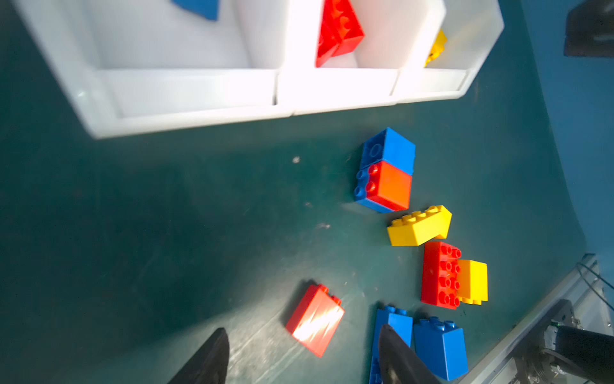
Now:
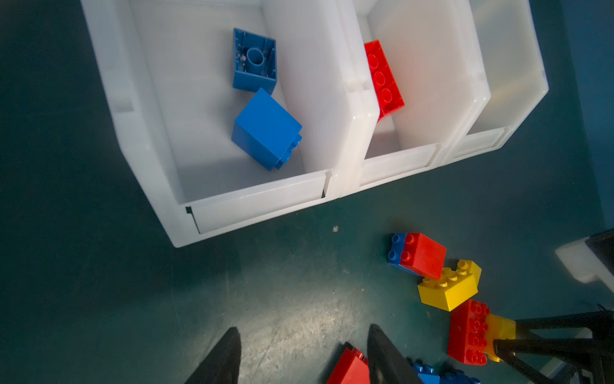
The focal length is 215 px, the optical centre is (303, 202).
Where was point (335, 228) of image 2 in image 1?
[296, 159]
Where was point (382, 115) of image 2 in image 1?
[340, 41]
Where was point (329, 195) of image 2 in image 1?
[281, 104]
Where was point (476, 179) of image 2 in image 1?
[444, 130]
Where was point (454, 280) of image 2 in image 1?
[422, 216]
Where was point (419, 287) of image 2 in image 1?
[389, 229]
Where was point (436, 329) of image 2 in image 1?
[408, 274]
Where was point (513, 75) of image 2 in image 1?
[471, 15]
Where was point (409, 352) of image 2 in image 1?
[381, 296]
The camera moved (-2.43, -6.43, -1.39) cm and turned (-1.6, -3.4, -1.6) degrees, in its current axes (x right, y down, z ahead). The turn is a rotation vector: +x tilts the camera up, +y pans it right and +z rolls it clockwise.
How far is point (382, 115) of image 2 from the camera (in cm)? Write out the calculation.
Match in image 1: (340, 41)
Lens distortion: small, but non-square pixels can throw off triangulation
Depth ≈ 20.7 cm
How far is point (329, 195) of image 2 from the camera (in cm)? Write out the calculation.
Match in image 1: (281, 104)
Lens distortion: small
Corrected for the turn = (281, 104) rotated by (1.6, 3.4, 1.6) degrees = (296, 97)
Disparity in y = 97 − 195 = -98 px
Pixels from centre = 97 − 202 = -105 px
Depth = (focal length × move down − pixels from centre × move ahead) ÷ disparity = (215 × (-6.43) − (-105) × (-1.39)) ÷ (-98) = (-1382.45 − 145.95) ÷ (-98) = -1528.4 ÷ (-98) = 15.6 cm
